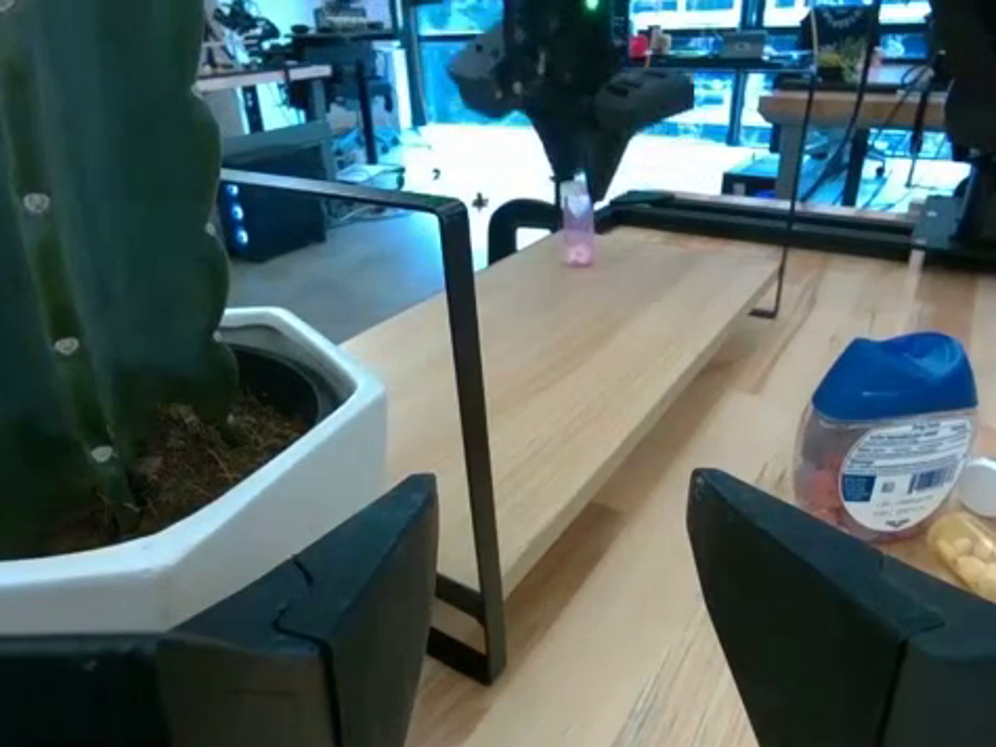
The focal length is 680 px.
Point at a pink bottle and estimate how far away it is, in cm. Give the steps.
Pixel: (579, 208)
Opposite edges: (575, 180), (580, 264)
Size in the image = sqrt((580 - 575)**2 + (264 - 180)**2) = 84 px
True size ~ 6.5 cm
Depth = focal length * true size / size in the image = 680 * 6.5 / 84 = 52.6 cm
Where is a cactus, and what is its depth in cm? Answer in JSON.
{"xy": [19, 133], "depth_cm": 11.1}
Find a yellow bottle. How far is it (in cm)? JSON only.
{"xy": [980, 559], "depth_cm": 28.9}
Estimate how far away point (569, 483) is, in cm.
29.1
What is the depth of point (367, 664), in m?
0.070
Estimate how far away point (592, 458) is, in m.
0.306
